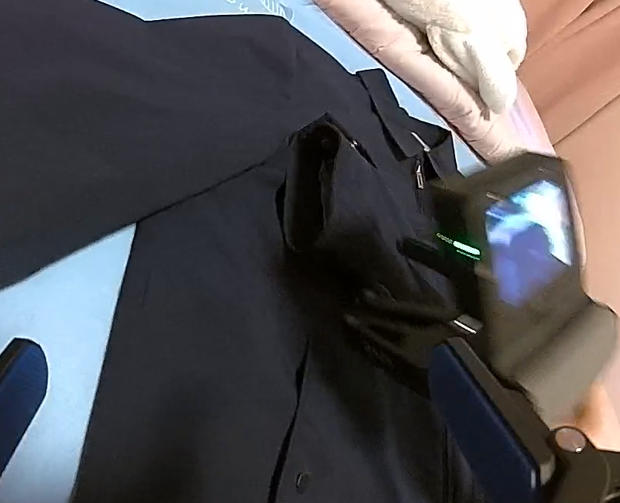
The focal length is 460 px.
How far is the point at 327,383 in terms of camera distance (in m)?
0.259

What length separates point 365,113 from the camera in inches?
18.75

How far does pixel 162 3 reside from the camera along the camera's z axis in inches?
13.79

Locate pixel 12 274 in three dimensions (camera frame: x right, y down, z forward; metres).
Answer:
(-0.127, 0.012, 0.166)

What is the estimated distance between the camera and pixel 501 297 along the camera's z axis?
0.178 meters

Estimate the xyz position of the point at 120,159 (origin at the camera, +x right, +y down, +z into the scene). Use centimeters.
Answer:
(-9.5, -4.6, 21.3)

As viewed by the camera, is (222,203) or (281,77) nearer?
(222,203)

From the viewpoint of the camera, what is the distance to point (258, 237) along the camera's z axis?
27.5 centimetres

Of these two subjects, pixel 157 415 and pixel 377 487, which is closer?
pixel 157 415

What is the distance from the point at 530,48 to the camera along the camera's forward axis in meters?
1.344

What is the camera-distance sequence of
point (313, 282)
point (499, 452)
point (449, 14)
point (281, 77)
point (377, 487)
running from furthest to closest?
1. point (449, 14)
2. point (281, 77)
3. point (313, 282)
4. point (377, 487)
5. point (499, 452)

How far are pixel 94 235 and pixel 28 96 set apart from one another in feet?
0.262

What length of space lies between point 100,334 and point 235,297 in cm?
7.7

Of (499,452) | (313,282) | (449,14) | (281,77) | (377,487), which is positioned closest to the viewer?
(499,452)

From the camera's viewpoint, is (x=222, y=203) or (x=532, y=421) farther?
(x=222, y=203)

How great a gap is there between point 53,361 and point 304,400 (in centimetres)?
13.1

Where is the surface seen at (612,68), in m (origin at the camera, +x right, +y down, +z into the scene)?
(1.156, -0.632, 1.327)

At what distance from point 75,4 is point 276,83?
17.8 cm

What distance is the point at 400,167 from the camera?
476 mm

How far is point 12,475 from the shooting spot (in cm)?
13.3

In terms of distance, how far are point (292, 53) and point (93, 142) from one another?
0.870 feet

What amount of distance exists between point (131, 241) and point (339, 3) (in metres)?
0.522

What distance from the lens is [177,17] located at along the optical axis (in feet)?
1.168
